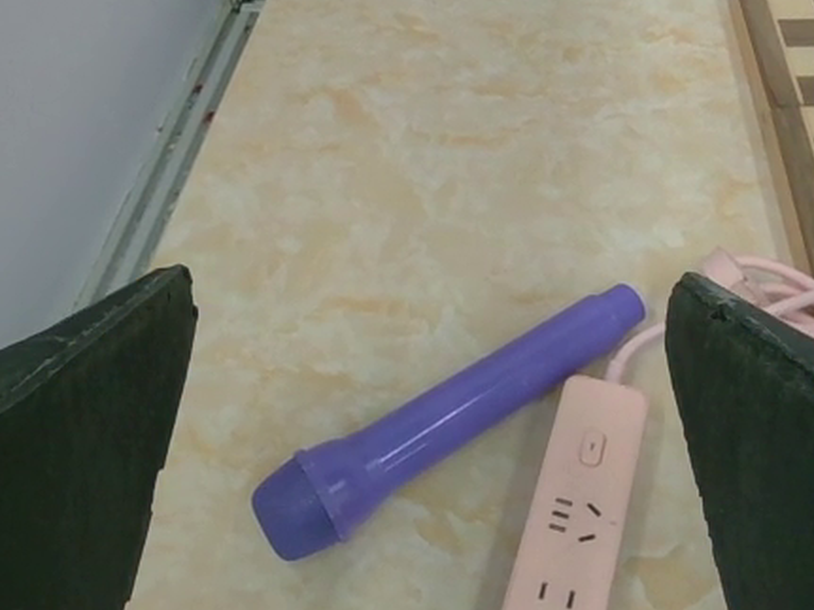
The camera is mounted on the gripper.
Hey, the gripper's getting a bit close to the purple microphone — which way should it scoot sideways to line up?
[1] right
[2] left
[2]
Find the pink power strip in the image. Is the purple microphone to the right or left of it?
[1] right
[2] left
[2]
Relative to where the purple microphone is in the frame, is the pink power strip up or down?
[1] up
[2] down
[2]
